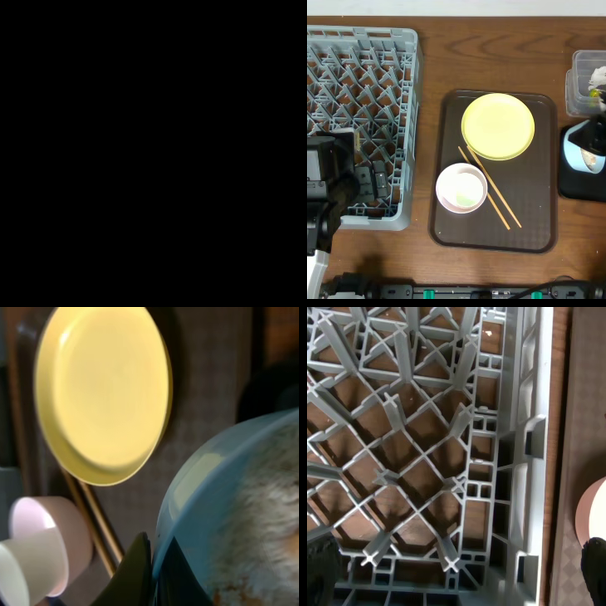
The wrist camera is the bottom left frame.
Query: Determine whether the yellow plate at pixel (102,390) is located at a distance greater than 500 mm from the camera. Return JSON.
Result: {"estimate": false}
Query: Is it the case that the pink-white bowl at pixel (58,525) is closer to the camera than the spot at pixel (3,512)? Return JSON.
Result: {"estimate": true}
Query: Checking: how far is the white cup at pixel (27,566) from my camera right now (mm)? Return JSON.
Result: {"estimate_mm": 264}
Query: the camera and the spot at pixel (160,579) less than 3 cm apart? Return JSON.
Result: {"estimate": false}
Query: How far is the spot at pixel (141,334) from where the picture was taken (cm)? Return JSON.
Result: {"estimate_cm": 22.4}
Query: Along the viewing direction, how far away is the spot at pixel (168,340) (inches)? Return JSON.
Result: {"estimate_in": 8.5}
